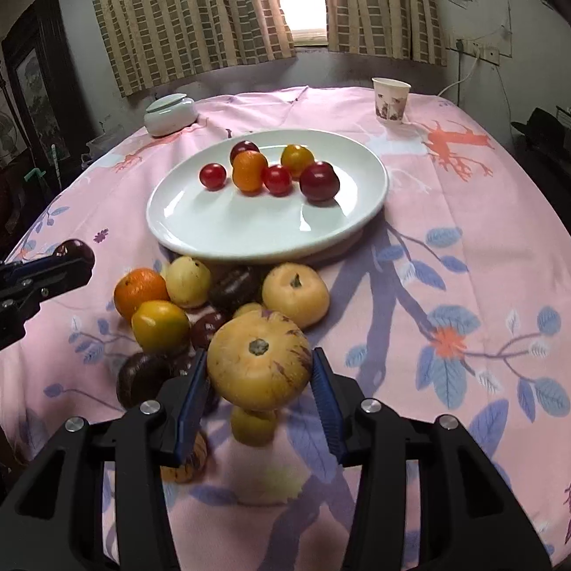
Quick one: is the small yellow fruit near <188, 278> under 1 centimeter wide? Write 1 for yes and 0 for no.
0

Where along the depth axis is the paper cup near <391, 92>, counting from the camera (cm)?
It's 33.9 centimeters away.

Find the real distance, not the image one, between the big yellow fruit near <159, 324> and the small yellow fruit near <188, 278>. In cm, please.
Close to 4.2 centimeters.

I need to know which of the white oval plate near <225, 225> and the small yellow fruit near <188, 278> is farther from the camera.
It would be the white oval plate.

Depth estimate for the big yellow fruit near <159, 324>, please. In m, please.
It's about 0.165 meters away.

